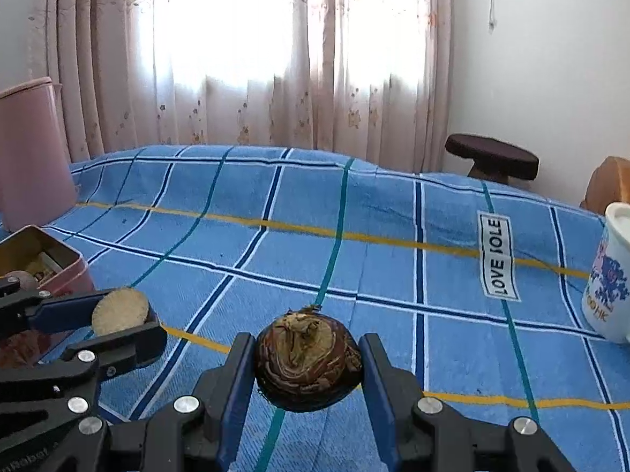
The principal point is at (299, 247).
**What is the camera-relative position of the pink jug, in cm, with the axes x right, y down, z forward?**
(-38.9, -11.1, 33.8)

